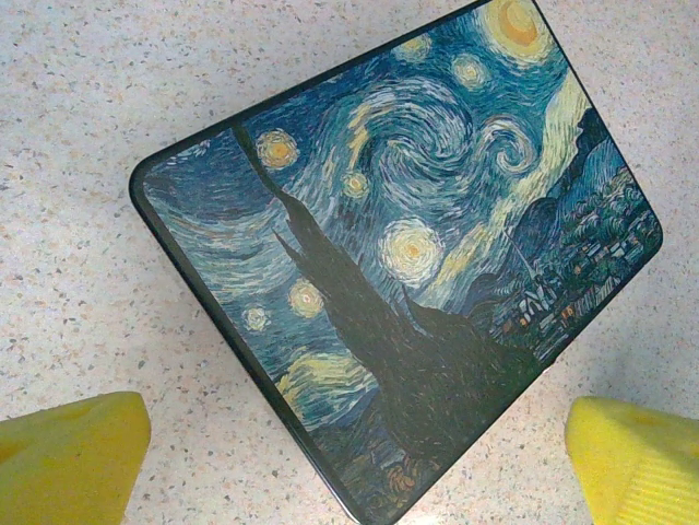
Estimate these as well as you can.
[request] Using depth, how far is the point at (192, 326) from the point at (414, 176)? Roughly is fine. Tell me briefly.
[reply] Straight line: 15cm.
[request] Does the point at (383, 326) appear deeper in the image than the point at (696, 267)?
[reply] No
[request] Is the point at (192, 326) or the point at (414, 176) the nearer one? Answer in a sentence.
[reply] The point at (414, 176) is in front.
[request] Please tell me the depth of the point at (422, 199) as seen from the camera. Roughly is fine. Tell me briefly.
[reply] Somewhere near 20cm.
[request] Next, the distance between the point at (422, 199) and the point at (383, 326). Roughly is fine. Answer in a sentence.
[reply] It's about 6cm.
